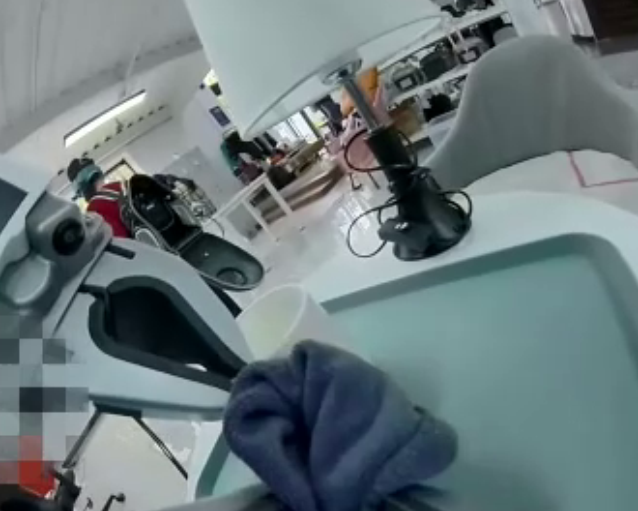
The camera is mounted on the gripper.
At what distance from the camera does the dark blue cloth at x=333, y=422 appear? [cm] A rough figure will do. Somewhere near 8 cm.
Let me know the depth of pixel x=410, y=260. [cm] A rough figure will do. That's 31 cm.
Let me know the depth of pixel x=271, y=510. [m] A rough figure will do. About 0.06 m from the camera.
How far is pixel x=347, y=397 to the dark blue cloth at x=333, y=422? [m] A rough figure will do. That's roughly 0.01 m.
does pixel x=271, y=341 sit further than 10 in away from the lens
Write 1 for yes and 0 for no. 0
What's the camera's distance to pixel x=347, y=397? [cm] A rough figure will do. Roughly 9 cm.
